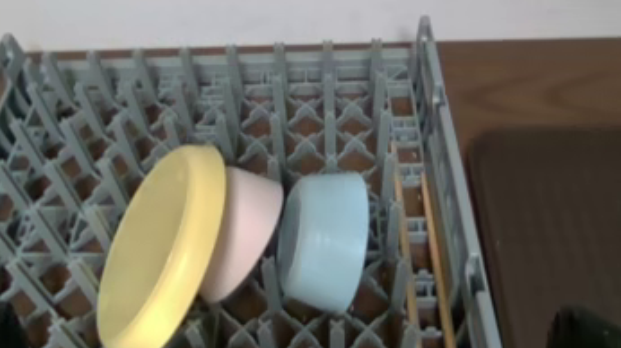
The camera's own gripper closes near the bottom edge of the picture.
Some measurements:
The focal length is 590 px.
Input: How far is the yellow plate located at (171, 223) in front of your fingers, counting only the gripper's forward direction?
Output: 28.8 cm
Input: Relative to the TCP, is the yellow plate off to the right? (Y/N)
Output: N
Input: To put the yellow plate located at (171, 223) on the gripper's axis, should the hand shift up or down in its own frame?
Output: down
